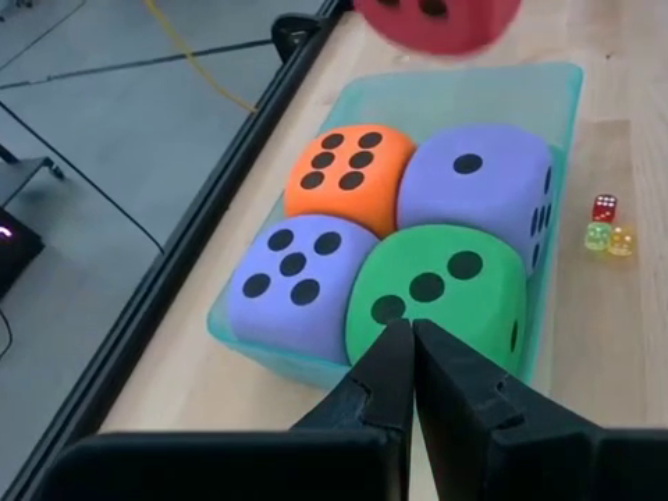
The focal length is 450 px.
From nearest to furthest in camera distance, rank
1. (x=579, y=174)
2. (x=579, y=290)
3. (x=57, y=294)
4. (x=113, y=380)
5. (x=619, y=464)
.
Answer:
(x=619, y=464)
(x=579, y=290)
(x=579, y=174)
(x=113, y=380)
(x=57, y=294)

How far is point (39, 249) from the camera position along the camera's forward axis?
7.200ft

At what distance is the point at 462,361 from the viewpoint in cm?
7.9

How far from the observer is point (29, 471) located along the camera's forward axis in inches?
12.45

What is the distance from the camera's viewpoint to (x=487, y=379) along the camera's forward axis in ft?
0.235

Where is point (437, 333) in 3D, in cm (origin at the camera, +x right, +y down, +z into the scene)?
(2.2, 1.8, 9.4)

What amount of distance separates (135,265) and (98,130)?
1353mm

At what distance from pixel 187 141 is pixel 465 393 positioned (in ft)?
7.987

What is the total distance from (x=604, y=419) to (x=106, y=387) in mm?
332

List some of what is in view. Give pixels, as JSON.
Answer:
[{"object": "teal tray", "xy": [536, 292]}]

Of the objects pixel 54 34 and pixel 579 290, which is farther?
pixel 54 34

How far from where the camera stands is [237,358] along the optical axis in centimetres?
33.0

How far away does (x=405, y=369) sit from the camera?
0.253ft

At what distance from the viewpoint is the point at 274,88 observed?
1.726 ft

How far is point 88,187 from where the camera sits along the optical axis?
2381 millimetres

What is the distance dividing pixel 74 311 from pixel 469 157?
190.0 cm

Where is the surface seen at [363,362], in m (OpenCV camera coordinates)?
(0.006, 0.020, 0.080)

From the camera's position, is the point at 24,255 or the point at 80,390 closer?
the point at 80,390
